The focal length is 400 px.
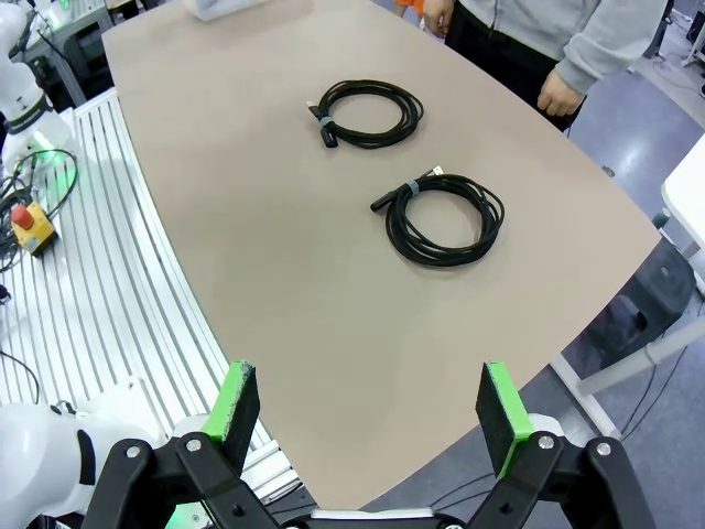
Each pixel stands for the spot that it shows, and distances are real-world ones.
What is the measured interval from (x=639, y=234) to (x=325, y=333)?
47.3cm

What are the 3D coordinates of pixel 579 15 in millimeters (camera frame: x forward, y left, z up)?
(574, -440, 507)

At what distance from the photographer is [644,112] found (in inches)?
81.00

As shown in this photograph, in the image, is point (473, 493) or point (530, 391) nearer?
point (473, 493)

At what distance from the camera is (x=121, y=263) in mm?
615

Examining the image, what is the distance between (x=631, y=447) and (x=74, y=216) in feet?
5.954

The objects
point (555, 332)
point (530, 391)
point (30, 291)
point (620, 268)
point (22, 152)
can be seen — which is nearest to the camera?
point (555, 332)

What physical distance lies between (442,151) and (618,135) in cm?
209.7

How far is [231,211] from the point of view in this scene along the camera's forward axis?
0.484m

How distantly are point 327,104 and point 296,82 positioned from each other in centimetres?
9.4

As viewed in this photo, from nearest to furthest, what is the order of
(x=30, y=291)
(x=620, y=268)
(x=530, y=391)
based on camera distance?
(x=620, y=268), (x=30, y=291), (x=530, y=391)

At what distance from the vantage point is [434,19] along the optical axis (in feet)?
2.819

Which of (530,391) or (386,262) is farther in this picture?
(530,391)

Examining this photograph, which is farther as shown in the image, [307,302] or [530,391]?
[530,391]

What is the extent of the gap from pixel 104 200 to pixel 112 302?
0.242 meters

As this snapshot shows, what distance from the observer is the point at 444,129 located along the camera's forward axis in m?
0.559

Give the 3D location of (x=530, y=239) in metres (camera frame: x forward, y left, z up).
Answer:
(0.471, -0.221, 0.044)

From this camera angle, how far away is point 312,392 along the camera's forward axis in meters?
0.383

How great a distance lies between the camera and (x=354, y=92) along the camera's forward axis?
59.3 centimetres

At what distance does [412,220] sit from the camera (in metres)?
0.479

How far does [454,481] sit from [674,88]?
3.495 meters

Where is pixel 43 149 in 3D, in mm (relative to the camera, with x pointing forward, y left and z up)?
(698, 735, 295)

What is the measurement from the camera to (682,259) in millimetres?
1013
